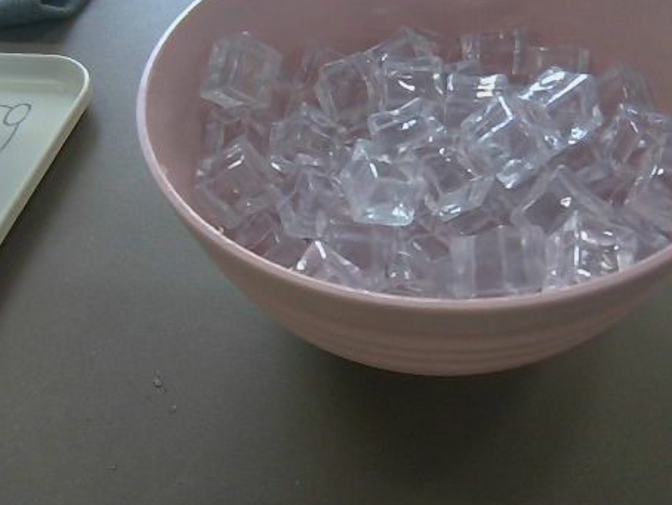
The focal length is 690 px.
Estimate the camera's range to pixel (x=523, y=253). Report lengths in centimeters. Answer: 21.1
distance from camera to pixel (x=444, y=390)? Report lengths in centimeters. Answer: 25.7
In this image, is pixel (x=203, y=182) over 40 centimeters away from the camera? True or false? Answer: false
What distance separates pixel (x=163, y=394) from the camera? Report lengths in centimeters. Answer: 26.8
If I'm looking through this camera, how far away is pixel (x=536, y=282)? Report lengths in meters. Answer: 0.205
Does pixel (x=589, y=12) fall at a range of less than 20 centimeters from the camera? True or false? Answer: false
